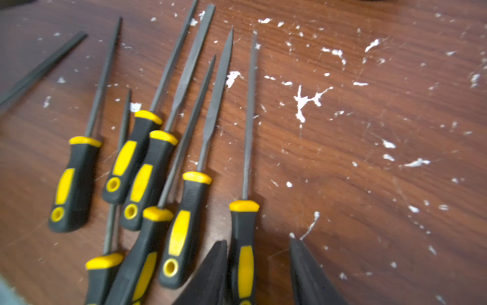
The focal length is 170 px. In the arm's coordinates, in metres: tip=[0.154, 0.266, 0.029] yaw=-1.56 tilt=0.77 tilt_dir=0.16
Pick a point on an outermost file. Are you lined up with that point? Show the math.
Outermost file: at (243, 238)
Spot straight below the gripper: (248, 250)
Error right in the image ≈ -0.002 m
Error up in the image ≈ 0.006 m
Image right, in the arm's axes = (cos(yaw), sin(yaw)) = (cos(-1.56), sin(-1.56)) = (0.011, -1.000)
Image up, in the arm's axes = (-sin(yaw), cos(yaw)) = (1.000, 0.011)
Move = error right × image right + error up × image up = -0.002 × (0.011, -1.000) + 0.006 × (1.000, 0.011) = (0.006, 0.002) m
Target = tip + move = (0.154, 0.266) + (0.006, 0.002) = (0.160, 0.268) m
Distance to move = √(0.006² + 0.002²) = 0.006 m
Lined up (within 0.02 m)? 0.006 < 0.02, so yes
